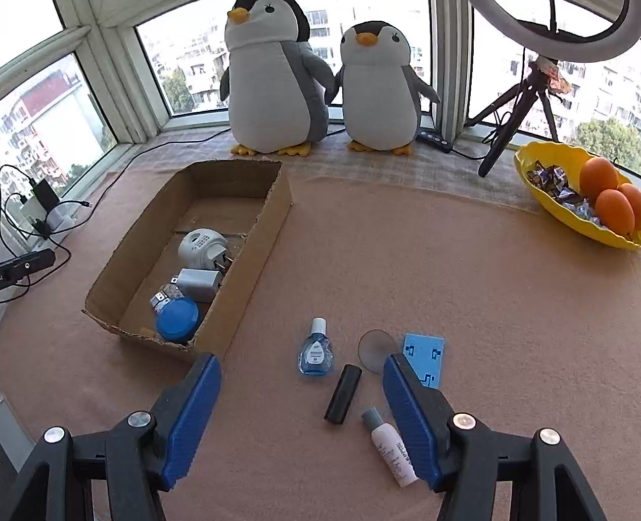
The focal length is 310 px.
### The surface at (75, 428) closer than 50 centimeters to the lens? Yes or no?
yes

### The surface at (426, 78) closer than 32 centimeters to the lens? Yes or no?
no

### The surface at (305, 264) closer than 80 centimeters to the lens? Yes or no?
yes

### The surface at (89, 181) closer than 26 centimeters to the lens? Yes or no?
no

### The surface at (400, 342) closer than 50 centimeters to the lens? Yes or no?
yes

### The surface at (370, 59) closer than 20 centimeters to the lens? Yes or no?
no

